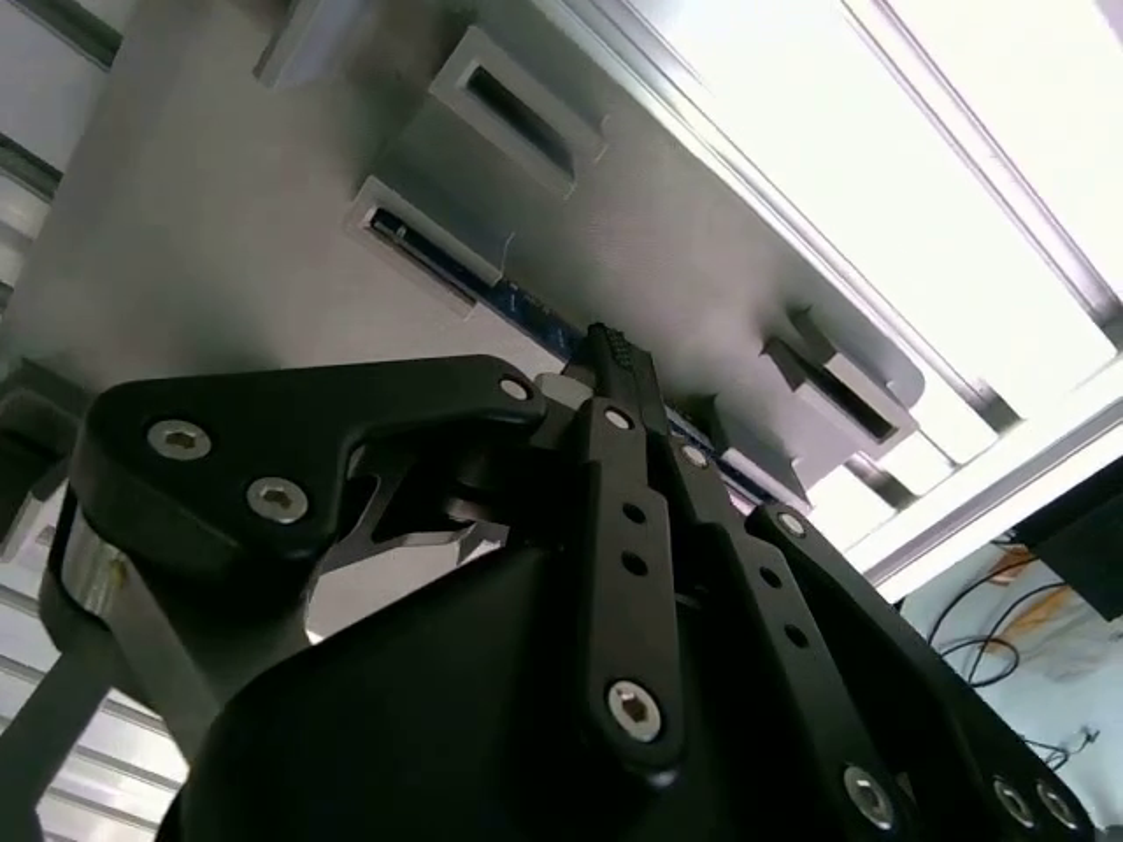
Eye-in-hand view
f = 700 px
<question>Hey, how wide's the grey slot block near (481,83)?</question>
<answer>1.5 cm</answer>
<question>In the real world, how long is the grey slot block near (481,83)?</question>
<answer>Roughly 3.4 cm at its longest.</answer>
